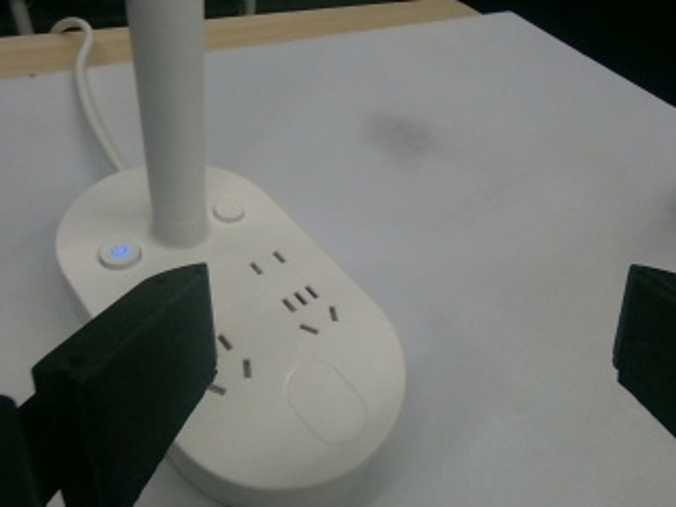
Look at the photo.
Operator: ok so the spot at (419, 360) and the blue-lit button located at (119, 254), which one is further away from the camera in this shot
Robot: the spot at (419, 360)
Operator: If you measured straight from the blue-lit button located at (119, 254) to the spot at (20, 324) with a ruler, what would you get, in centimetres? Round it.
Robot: 5 centimeters
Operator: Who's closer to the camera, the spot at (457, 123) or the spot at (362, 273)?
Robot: the spot at (362, 273)
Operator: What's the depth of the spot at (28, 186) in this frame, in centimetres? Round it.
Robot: 25 centimeters
